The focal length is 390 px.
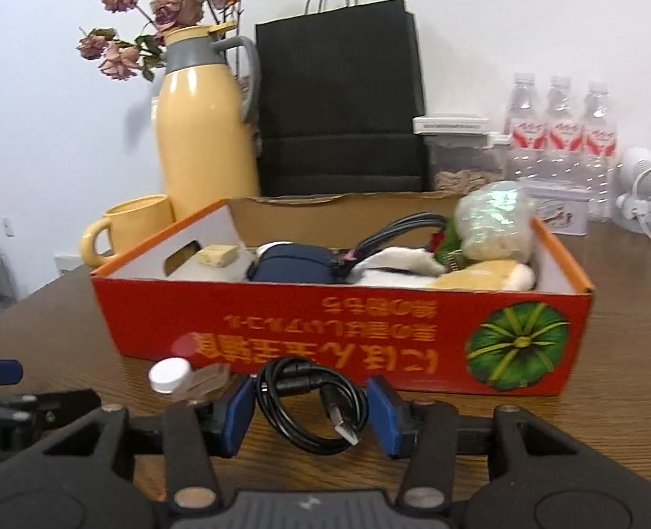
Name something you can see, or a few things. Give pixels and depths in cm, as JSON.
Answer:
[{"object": "tabletop", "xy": [625, 411], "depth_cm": 17.4}, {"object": "red box", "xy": [362, 327], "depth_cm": 20.8}]

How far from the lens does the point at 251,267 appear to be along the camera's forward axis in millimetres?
328

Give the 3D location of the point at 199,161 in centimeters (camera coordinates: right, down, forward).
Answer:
(-16.7, -13.9, 49.0)

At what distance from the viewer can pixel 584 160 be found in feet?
1.610

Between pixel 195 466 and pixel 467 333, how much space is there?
0.165 m

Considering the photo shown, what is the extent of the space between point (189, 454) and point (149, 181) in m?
0.930

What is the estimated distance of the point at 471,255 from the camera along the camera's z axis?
265 mm

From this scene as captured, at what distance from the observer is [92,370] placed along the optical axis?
0.262 meters

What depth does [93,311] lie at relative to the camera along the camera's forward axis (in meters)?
0.361

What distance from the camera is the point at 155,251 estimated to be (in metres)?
0.323

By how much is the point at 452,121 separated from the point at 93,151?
0.919 metres

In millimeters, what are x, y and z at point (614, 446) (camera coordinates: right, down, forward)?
(161, 96, 153)

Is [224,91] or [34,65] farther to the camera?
[34,65]

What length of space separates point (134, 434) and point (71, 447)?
0.018 metres

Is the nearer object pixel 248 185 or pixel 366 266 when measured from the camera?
pixel 366 266

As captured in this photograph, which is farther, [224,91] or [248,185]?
[248,185]

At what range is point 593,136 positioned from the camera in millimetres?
470

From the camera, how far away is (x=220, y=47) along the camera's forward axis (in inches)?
18.49
